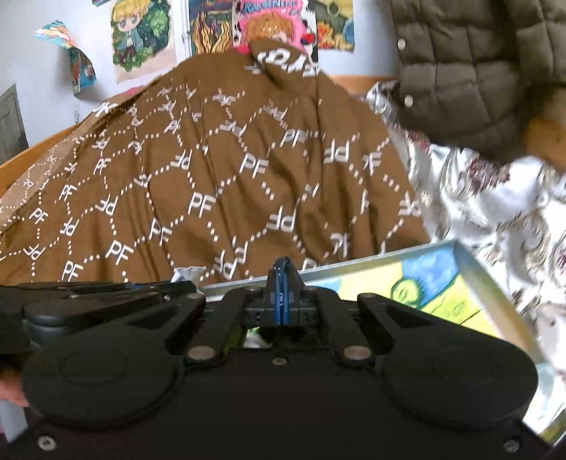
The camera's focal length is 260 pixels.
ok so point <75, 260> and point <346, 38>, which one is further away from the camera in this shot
point <346, 38>
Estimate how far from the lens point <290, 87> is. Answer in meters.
~0.337 metres
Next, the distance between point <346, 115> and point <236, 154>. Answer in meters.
~0.131 metres
